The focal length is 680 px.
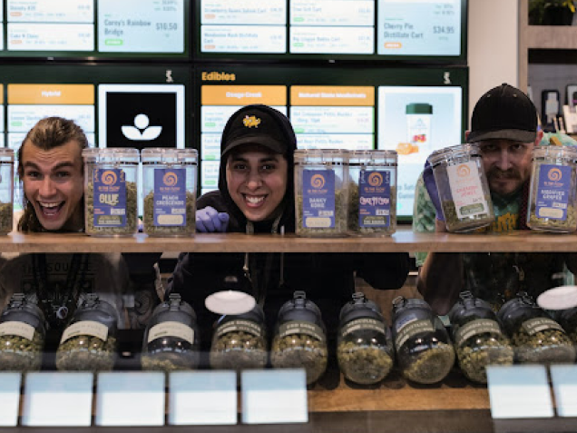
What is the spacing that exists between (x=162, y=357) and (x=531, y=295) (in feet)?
2.39

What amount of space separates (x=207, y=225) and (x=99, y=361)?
41 centimetres

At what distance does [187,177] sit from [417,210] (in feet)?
3.12

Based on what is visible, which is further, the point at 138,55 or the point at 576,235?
the point at 138,55

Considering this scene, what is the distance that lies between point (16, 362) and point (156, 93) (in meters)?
1.99

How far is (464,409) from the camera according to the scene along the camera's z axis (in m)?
1.21

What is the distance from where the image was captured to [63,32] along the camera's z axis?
299cm

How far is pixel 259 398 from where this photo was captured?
46.6 inches

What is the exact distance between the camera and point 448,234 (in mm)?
1395

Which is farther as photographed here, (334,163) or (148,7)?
(148,7)

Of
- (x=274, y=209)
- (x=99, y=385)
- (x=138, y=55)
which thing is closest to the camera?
(x=99, y=385)

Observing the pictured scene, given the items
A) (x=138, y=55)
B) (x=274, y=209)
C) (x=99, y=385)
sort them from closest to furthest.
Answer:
(x=99, y=385), (x=274, y=209), (x=138, y=55)

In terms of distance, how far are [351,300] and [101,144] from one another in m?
2.00

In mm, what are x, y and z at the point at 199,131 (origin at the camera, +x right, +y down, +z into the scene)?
(-397, -379, 3046)

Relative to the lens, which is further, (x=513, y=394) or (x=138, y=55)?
(x=138, y=55)

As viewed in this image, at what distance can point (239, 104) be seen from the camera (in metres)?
3.05

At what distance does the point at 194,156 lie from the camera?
1357 millimetres

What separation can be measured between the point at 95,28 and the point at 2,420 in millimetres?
2214

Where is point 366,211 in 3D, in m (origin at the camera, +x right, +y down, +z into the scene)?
(0.15, -0.01, 1.32)

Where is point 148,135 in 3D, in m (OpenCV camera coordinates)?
(-0.62, -0.36, 3.03)

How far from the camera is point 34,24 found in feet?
9.79

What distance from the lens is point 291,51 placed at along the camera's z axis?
9.99ft

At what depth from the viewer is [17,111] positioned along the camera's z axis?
3.01m
